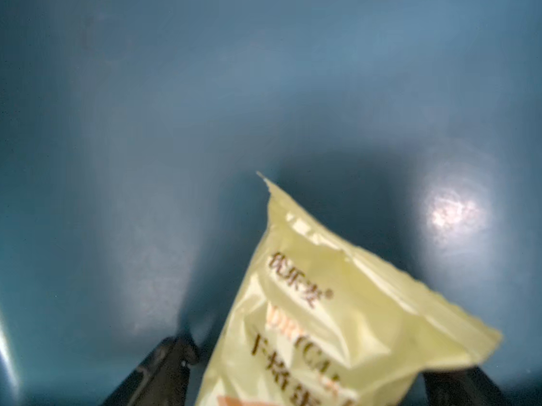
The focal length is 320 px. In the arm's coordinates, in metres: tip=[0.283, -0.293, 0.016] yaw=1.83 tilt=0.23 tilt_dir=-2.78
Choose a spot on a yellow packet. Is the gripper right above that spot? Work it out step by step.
Yellow packet: at (330, 373)
Where the gripper would land: (292, 343)
Error right in the image ≈ 0.007 m
Error up in the image ≈ 0.022 m, ignoring height (the point only appears below the landing spot because of the viewpoint)
Image right, in the arm's axes = (cos(yaw), sin(yaw)) = (cos(1.83), sin(1.83)) = (-0.256, 0.967)
Image up, in the arm's axes = (-sin(yaw), cos(yaw)) = (-0.967, -0.256)
Move = error right × image right + error up × image up = 0.007 × (-0.256, 0.967) + 0.022 × (-0.967, -0.256) = (-0.023, 0.001) m
Target = tip + move = (0.283, -0.293) + (-0.023, 0.001) = (0.260, -0.292) m
Length of the move = √((-0.023)² + 0.001²) = 0.023 m
Lined up (within 0.02 m)? 0.023 ≥ 0.02, so no
